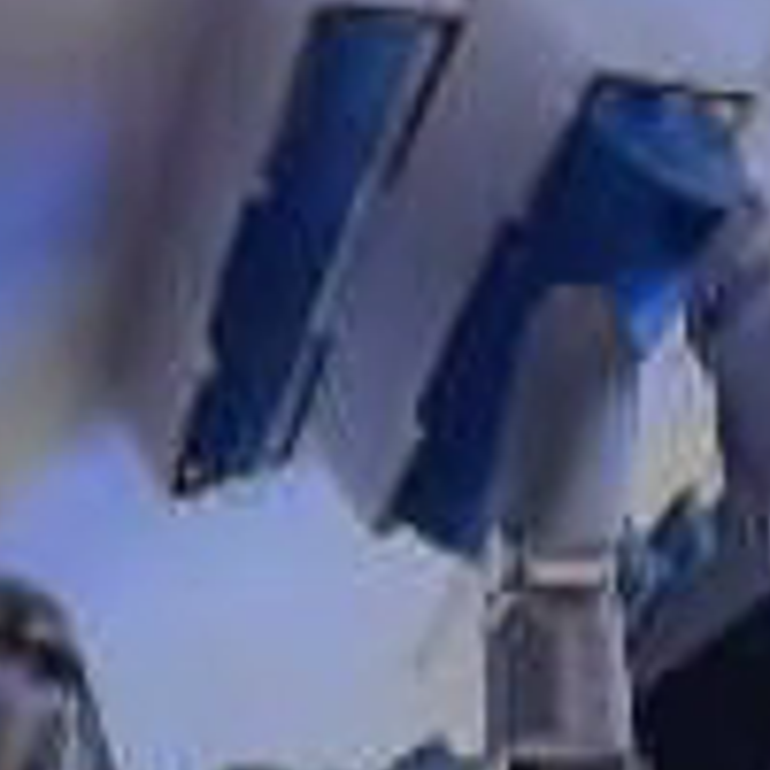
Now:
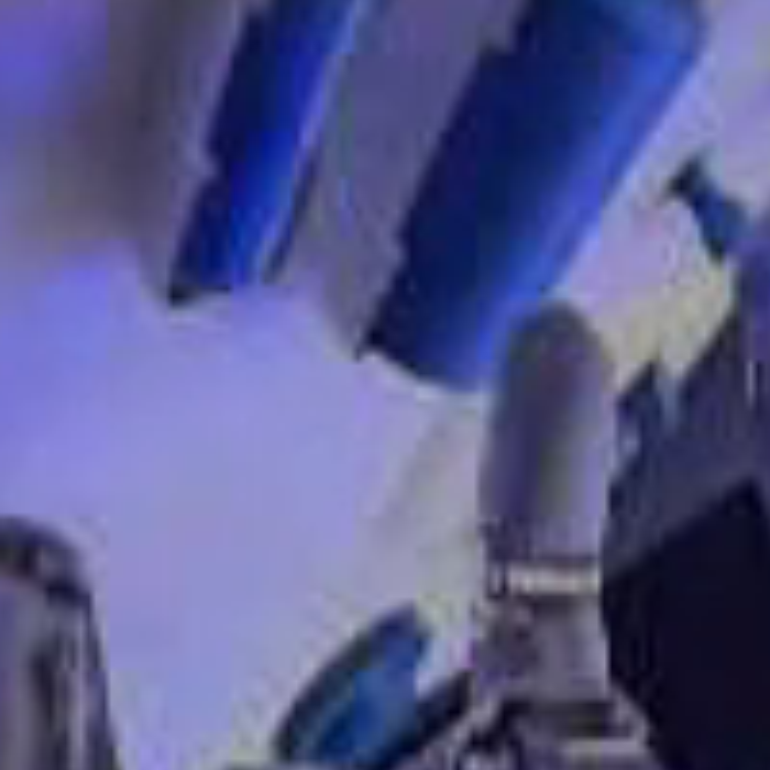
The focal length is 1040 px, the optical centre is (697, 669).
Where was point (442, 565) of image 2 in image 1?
[462, 696]
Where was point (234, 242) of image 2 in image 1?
[242, 425]
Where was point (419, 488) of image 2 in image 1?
[441, 638]
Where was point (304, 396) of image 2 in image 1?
[325, 554]
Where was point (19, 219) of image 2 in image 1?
[16, 406]
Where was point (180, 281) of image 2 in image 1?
[187, 469]
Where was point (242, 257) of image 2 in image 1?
[251, 439]
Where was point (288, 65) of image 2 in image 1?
[294, 245]
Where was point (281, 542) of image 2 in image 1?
[305, 692]
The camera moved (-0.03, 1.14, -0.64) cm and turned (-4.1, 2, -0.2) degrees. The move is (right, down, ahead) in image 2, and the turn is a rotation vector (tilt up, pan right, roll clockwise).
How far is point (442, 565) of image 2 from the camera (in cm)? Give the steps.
Same point in image 1: (462, 696)
Lens distortion: too large to triangulate
Depth by eye ≈ 33.8 cm
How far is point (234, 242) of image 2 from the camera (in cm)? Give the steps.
Same point in image 1: (242, 425)
Lens distortion: too large to triangulate
Depth by eye ≈ 11.9 cm
